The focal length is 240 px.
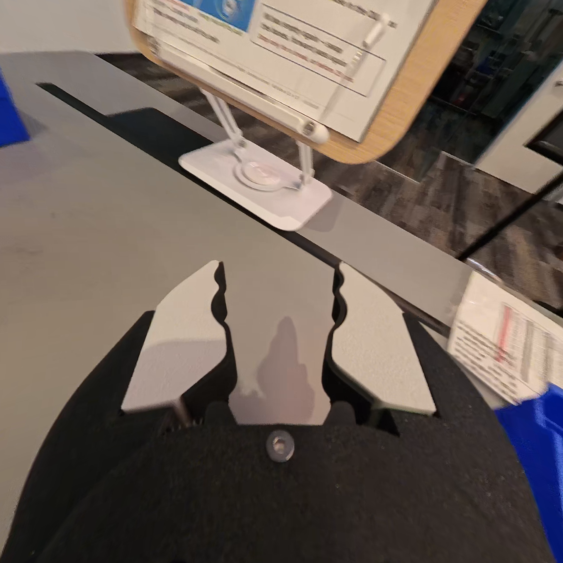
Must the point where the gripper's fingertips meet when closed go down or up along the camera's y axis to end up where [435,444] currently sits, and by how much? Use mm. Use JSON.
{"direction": "down", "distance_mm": 46}

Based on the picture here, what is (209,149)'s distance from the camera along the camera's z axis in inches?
16.32

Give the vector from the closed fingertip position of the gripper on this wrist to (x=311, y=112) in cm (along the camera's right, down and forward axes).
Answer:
(3.0, -15.4, 8.6)

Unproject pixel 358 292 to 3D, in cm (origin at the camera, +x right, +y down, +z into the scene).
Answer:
(3.3, 0.5, 10.1)

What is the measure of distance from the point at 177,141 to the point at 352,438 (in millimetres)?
497

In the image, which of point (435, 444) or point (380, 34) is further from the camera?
point (380, 34)

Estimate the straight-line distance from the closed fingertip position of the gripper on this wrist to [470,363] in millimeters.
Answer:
281

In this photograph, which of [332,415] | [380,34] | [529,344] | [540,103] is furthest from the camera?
[540,103]

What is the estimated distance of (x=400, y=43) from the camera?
0.191 m

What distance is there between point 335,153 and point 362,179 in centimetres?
211.7

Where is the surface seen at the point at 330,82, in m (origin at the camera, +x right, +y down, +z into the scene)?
(0.045, -0.182, 0.216)

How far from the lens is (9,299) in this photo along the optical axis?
0.208 m

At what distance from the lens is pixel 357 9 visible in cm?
19.3

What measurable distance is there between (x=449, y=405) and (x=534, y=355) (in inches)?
15.34

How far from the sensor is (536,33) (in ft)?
9.877

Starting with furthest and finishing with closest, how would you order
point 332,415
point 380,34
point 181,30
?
point 181,30 > point 380,34 > point 332,415

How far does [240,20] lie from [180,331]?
30.3 centimetres

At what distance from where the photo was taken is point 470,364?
0.903 ft

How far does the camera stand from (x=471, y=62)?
3628mm

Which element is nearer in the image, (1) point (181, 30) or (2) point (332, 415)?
(2) point (332, 415)

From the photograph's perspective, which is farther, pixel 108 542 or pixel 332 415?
pixel 332 415

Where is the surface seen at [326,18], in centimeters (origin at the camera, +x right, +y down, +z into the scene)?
(3.8, -22.5, 20.1)

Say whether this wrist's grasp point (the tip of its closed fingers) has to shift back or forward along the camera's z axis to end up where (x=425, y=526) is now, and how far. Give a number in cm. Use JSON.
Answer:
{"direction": "back", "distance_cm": 10.4}

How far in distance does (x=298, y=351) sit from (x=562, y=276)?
2.788 meters

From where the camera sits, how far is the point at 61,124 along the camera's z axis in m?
0.364

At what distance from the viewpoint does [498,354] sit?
299 millimetres

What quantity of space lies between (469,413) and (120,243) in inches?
12.51
